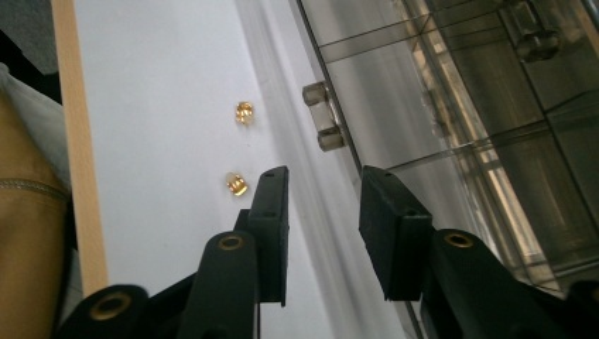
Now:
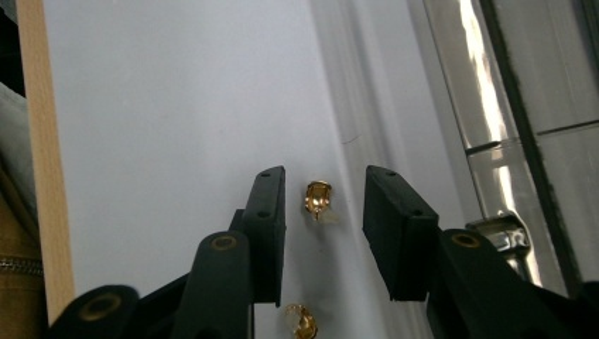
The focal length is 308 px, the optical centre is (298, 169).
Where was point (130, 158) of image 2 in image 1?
[130, 101]
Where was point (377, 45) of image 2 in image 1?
[278, 29]
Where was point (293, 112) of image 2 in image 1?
[229, 68]
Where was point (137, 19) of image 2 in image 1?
[133, 23]
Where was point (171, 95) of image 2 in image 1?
[155, 64]
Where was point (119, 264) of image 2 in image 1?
[123, 163]
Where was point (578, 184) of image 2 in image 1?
[403, 97]
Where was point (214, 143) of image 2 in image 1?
[181, 89]
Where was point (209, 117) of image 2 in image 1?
[178, 75]
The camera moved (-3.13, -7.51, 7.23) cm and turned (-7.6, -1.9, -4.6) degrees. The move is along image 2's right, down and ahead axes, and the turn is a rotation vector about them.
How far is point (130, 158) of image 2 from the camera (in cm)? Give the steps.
Match in image 1: (130, 101)
Lens distortion: small
With the camera's turn undone = (130, 101) rotated by (7.6, 1.9, 4.6) degrees = (144, 45)
Parallax in y = 45 - 158 = -113 px
Pixels from centre = 45 - 169 = -124 px
Depth = (focal length × move down - pixels from centre × move ahead) / parallax = (308 × (-7.51) - (-124) × 7.23) / (-113) = (-2313.08 - (-896.52)) / (-113) = -1416.56 / (-113) = 12.5 cm
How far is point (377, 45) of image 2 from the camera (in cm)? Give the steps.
Match in image 1: (278, 29)
Lens distortion: small
With the camera's turn undone = (278, 29) rotated by (7.6, 1.9, 4.6) degrees = (301, -24)
Parallax in x = 301 - 377 = -76 px
Pixels from centre = 301 - 298 = 3 px
Depth = (focal length × move right - pixels from centre × move ahead) / parallax = (308 × (-3.13) - 3 × 7.23) / (-76) = (-964.04 - 21.69) / (-76) = -985.73 / (-76) = 13.0 cm
